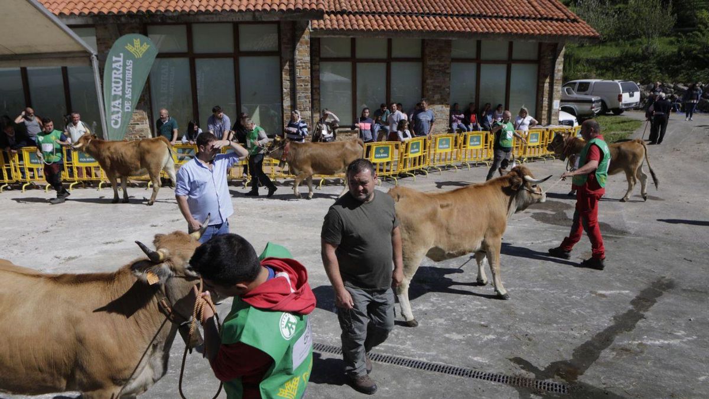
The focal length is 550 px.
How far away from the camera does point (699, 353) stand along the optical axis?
17.6 feet

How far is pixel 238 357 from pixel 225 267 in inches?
15.8

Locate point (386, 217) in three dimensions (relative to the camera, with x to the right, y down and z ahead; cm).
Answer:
(26, 15, 450)

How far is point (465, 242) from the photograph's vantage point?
249 inches

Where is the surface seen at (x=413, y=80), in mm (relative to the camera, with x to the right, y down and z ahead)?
(1946, -3930, 18359)

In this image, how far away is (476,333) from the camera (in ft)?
19.2

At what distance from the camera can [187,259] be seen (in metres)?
3.26

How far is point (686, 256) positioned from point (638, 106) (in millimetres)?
27384

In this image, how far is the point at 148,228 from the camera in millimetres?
9695

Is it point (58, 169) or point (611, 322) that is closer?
point (611, 322)

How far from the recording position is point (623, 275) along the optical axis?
748 cm

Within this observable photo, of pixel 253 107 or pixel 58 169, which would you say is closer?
pixel 58 169

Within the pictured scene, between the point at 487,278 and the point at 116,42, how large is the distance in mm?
9624

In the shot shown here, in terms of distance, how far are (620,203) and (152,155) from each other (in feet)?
32.8

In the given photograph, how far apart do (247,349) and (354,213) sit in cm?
208

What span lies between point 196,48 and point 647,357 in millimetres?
14618

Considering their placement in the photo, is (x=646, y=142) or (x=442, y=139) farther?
(x=646, y=142)

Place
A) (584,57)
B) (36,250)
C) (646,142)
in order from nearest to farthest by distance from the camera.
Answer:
(36,250) → (646,142) → (584,57)

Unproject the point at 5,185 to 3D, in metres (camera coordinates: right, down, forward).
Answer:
(-8.34, -0.32, 13.26)

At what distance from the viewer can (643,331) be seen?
5.84m

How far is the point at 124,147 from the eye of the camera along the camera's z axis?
38.2 feet

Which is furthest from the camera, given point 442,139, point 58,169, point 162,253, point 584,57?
point 584,57

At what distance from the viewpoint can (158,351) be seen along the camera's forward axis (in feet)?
11.3
